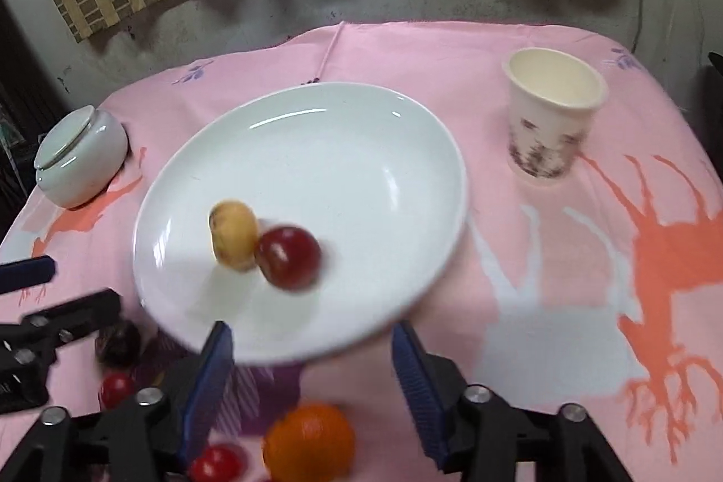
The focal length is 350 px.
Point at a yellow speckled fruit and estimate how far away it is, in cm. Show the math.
Pixel: (233, 235)
Opposite edges: (230, 199), (240, 271)
Span in pixels = sqrt((240 - 230)^2 + (271 - 199)^2) = 73 px
Actual span: about 4.9 cm
Distance from the camera = focal length * actual span / span in pixels = 350 * 4.9 / 73 = 23.5 cm
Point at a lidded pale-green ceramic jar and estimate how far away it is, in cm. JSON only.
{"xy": [80, 157], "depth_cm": 32.8}
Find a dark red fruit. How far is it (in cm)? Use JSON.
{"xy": [289, 257], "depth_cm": 19.8}
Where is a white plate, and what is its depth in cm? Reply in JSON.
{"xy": [375, 143], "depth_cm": 27.3}
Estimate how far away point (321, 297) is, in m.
0.21
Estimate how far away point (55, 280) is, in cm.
30.2
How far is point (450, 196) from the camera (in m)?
0.21
